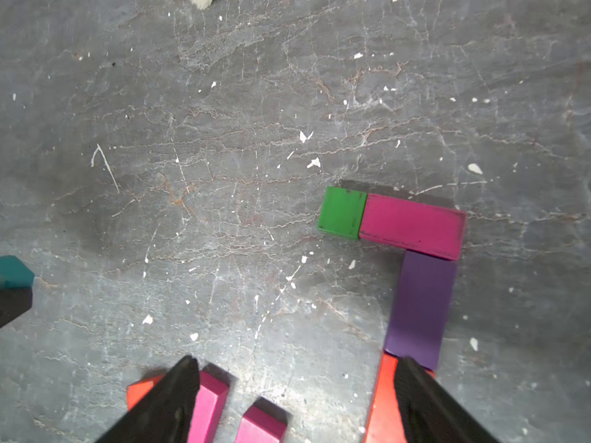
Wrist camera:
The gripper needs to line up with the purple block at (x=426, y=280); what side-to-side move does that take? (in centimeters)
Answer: 7.6cm to the right
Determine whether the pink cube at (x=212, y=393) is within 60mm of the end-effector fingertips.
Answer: no
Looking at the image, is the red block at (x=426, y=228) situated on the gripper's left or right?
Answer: right
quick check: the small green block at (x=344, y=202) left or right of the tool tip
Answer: right
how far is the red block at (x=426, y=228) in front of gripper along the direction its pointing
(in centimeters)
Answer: 7.8cm
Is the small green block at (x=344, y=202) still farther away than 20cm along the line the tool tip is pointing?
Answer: no
